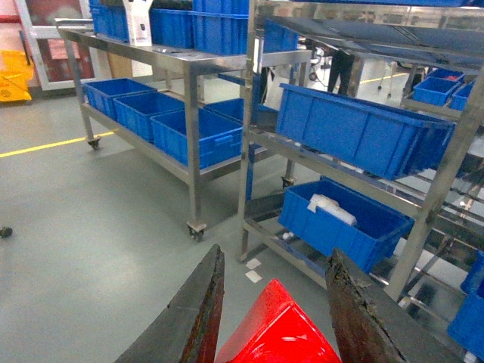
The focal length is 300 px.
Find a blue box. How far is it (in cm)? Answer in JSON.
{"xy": [368, 242], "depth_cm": 103.7}
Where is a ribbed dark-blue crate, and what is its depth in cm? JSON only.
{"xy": [394, 143], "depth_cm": 81.4}
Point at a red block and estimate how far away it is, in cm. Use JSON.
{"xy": [276, 333], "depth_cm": 8.4}
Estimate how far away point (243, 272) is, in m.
1.439
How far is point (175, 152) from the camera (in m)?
1.537
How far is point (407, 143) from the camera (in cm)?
79.1
